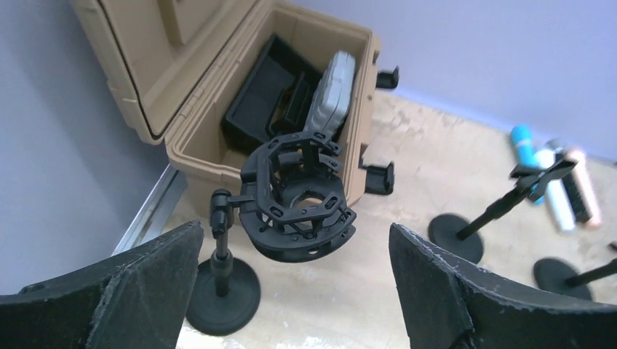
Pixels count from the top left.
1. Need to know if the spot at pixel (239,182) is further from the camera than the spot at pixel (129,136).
No.
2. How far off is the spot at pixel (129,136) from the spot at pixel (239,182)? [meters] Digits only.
0.208
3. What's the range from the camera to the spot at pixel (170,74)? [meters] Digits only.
0.410
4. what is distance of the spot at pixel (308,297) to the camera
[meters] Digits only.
0.475
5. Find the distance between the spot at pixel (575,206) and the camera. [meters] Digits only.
0.688
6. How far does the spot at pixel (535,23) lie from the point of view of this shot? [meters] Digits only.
0.660
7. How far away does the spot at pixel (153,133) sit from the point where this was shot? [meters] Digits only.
0.346
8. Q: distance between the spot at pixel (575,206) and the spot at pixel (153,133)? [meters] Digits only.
0.844
